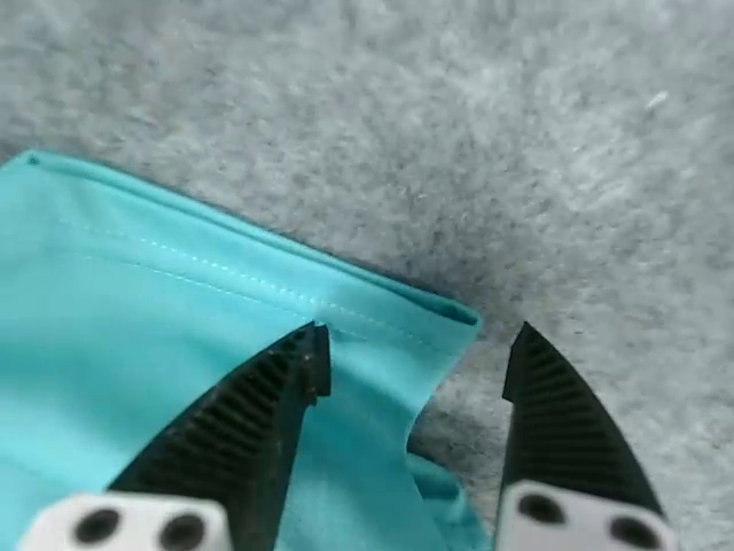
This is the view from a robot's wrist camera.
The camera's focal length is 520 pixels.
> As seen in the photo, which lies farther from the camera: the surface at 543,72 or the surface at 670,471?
the surface at 670,471
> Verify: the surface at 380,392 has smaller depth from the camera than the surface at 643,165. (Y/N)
N
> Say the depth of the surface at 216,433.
3.7 in
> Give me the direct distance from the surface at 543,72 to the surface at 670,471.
4.9 in
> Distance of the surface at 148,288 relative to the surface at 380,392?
2.4 in
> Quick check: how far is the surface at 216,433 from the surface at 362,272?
1.8 in
